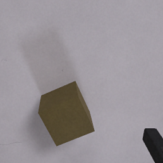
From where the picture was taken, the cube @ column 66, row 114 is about 15.5 centimeters away.
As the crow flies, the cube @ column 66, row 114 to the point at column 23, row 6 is 7.6 centimeters.
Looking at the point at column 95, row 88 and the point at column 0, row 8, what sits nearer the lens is the point at column 0, row 8.
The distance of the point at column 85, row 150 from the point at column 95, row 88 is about 5.6 centimeters.
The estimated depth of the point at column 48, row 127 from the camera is 15.7 centimeters.
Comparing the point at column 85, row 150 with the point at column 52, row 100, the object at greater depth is the point at column 85, row 150.
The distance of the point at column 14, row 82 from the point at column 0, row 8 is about 5.2 centimeters.
